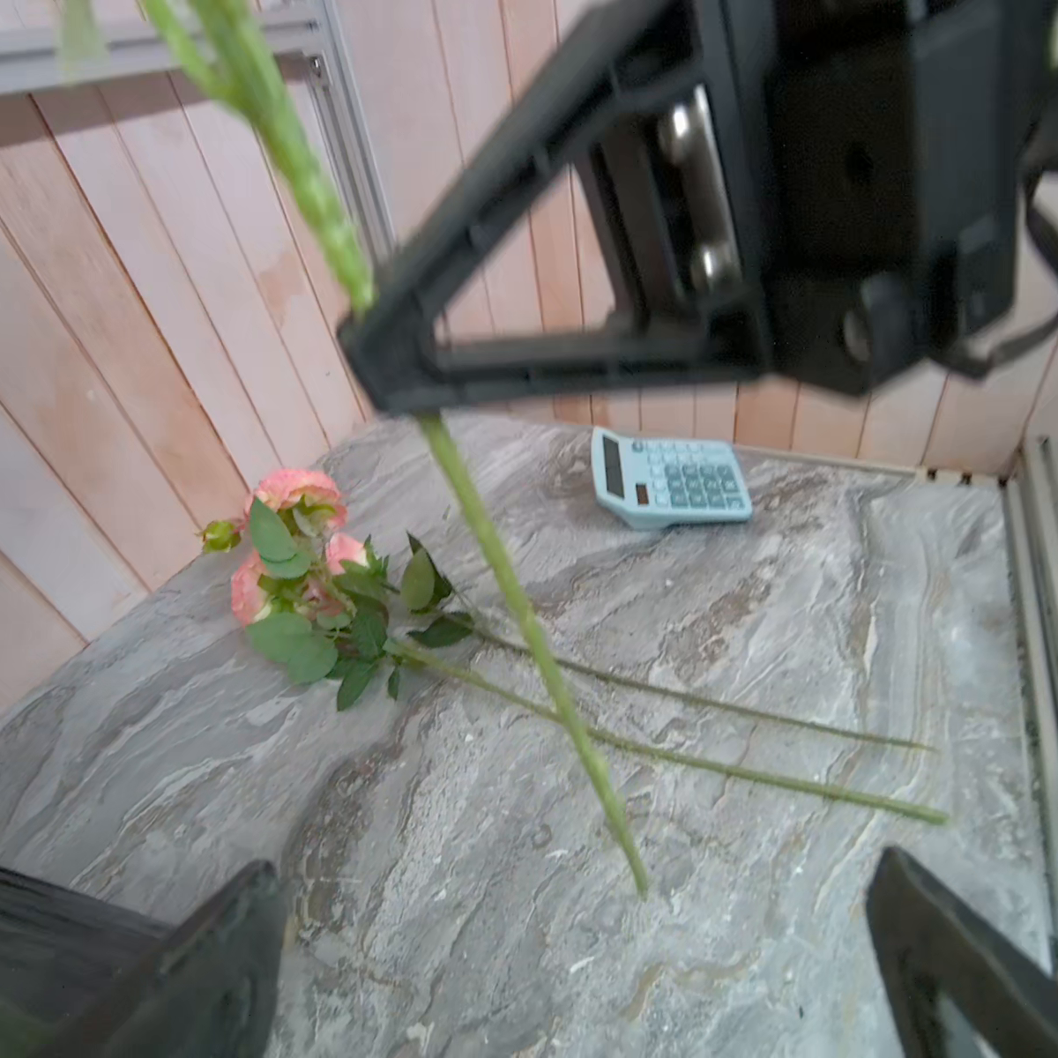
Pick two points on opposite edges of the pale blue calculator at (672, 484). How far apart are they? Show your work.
Physical span ≈ 14.3 cm
Opposite edges: (593, 475), (747, 493)
Span in the image = √((747 - 593)² + (493 - 475)²) = 155 px
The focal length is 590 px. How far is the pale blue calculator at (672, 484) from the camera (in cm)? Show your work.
Distance from the camera = focal length · physical span / span in the image = 590 · 14.3 / 155 = 54.4 cm
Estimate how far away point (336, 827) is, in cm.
37.2
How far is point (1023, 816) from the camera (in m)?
0.329
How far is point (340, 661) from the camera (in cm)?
46.4
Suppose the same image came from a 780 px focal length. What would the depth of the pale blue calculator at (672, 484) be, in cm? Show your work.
Distance from the camera = focal length · physical span / span in the image = 780 · 14.3 / 155 = 72.0 cm
